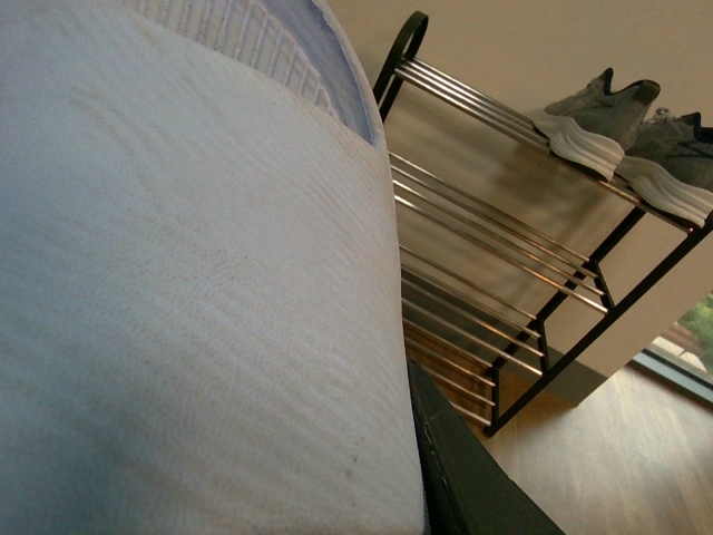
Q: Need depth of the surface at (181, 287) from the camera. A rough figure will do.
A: 6 centimetres
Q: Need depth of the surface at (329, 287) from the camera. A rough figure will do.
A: 7 centimetres
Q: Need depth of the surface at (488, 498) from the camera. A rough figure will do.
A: 6 centimetres
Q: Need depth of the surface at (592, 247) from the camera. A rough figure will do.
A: 74 centimetres
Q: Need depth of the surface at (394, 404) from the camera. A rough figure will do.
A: 8 centimetres
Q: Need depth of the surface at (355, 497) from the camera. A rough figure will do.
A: 6 centimetres
